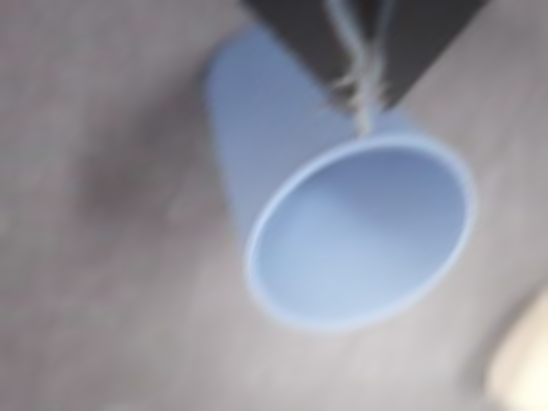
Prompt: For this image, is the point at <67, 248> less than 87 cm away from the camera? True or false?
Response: true

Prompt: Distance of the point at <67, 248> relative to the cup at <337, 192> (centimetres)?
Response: 12.1 cm

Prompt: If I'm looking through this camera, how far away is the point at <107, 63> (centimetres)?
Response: 35.8 cm

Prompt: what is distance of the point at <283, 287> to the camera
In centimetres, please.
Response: 32.4 cm

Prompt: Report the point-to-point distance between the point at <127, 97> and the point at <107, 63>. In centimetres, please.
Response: 1.7 cm

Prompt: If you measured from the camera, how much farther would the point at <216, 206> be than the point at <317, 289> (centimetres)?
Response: 7.9 cm

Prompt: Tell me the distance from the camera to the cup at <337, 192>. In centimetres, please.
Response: 37.5 cm

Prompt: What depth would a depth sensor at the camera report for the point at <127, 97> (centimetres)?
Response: 36.9 cm

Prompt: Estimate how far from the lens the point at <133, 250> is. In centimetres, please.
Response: 41.5 cm

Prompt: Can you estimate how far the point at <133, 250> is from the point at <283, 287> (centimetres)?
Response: 11.2 cm

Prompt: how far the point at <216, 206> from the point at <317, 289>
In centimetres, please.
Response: 9.4 cm

